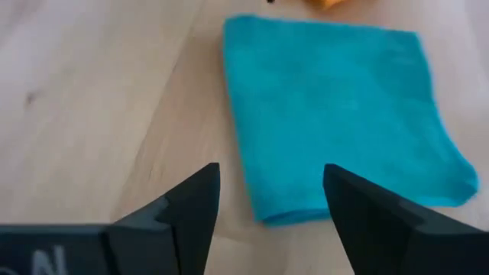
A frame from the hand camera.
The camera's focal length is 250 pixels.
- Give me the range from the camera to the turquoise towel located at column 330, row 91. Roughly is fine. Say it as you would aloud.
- eighteen centimetres
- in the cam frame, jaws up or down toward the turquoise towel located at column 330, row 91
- up
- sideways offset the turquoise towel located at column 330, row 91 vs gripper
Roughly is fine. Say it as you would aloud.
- right: five centimetres
